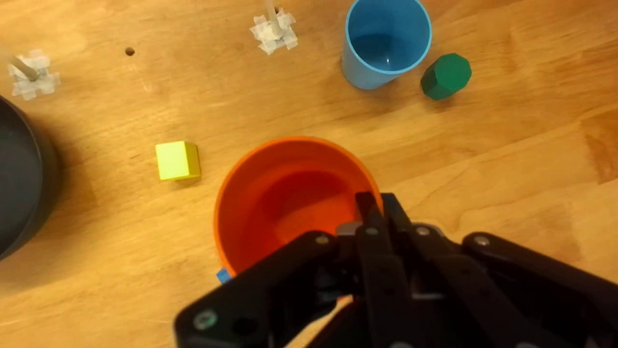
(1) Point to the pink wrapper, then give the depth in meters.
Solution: Not in this picture.
